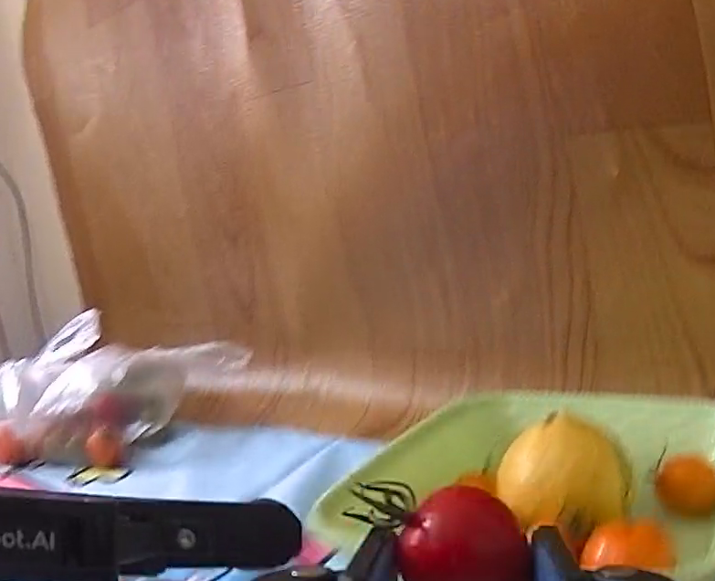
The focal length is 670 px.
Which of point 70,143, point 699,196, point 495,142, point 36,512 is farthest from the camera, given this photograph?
point 70,143

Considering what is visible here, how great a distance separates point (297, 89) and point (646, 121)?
0.250 m

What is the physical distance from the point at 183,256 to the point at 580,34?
412mm

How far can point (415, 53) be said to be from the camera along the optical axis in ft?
1.365

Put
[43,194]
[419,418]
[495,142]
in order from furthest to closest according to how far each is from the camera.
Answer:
[43,194], [419,418], [495,142]

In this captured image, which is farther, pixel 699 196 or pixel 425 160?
pixel 425 160

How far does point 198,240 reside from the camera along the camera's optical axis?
0.609 metres

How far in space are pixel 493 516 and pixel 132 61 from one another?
582 millimetres

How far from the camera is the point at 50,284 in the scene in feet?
2.604

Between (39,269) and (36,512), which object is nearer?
(36,512)

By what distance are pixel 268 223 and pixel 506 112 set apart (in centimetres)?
22.8

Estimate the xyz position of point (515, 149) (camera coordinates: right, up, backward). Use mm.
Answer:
(93, 87, -400)

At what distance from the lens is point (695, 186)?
1.150 feet

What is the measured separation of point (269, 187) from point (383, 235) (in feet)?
0.369

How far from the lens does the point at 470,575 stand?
0.416 ft

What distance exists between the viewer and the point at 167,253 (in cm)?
64.0

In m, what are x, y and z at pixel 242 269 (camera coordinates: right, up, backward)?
(-0.099, 0.020, -0.584)

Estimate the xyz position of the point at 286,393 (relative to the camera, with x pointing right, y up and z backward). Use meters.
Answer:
(-0.060, -0.084, -0.560)

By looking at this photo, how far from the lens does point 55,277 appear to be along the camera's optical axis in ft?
2.572

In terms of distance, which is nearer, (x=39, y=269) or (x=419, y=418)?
(x=419, y=418)

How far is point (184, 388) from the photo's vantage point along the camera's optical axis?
0.566 meters

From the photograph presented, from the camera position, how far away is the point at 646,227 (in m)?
0.375
